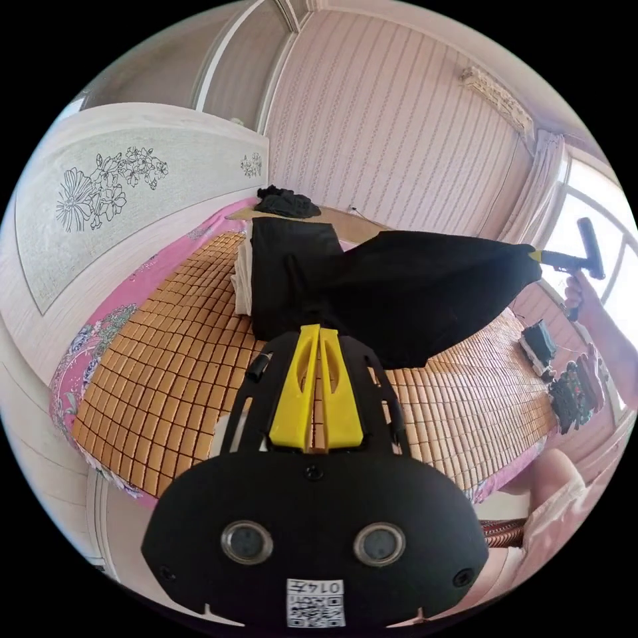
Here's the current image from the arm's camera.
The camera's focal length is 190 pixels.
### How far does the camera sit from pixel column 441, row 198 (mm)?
1261 mm

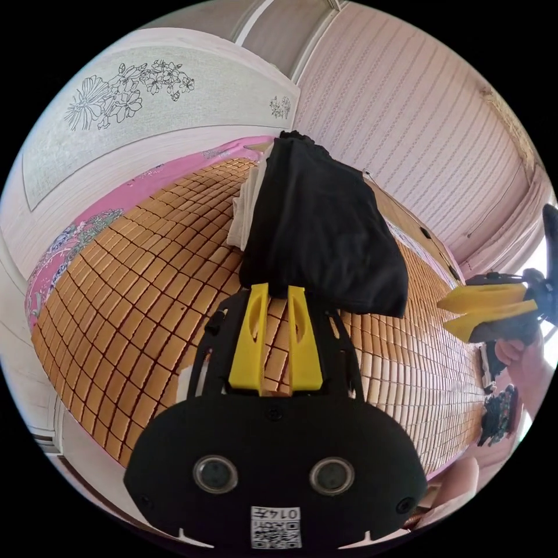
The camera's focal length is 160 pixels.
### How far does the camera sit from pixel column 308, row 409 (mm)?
46 mm

